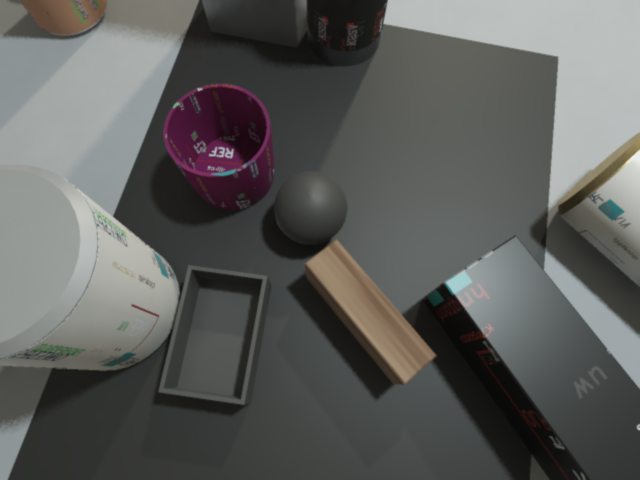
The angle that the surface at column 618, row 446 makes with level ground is 0°.
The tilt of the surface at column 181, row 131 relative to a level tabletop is 88°.
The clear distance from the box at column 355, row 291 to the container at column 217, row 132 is 0.055 m.
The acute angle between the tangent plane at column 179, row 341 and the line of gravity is 1°.
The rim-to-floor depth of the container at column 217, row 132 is 0.047 m.
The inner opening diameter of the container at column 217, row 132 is 0.053 m.
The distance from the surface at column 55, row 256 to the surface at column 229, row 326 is 0.116 m.
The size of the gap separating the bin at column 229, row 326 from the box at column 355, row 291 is 0.021 m.
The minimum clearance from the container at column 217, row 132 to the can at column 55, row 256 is 0.041 m.
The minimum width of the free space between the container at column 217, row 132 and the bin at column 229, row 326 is 0.042 m.
